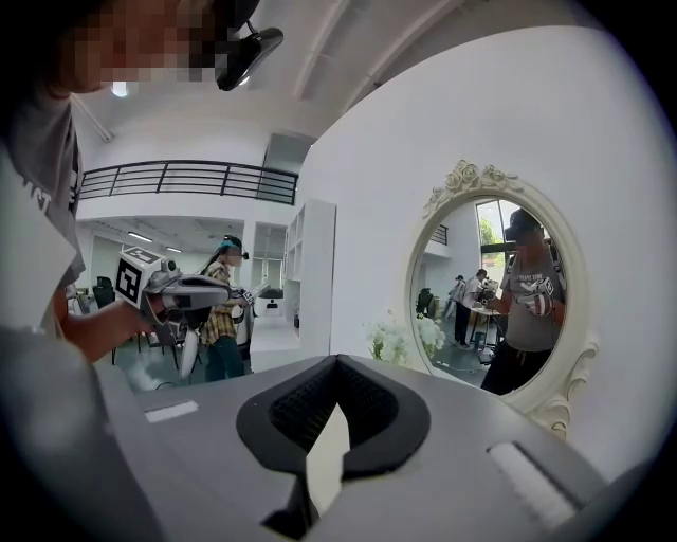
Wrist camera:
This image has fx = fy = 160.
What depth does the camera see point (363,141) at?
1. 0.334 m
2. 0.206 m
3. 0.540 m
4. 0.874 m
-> 4. 0.874 m
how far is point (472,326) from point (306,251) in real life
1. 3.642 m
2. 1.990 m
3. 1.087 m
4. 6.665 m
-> 3. 1.087 m
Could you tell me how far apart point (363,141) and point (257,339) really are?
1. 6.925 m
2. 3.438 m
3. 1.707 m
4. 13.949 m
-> 3. 1.707 m
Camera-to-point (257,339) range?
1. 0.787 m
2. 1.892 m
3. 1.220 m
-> 3. 1.220 m
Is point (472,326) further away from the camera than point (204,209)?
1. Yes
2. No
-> 2. No
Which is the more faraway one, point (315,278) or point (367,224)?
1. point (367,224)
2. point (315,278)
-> 2. point (315,278)
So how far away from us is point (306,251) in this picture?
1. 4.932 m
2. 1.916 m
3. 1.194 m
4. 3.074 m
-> 3. 1.194 m
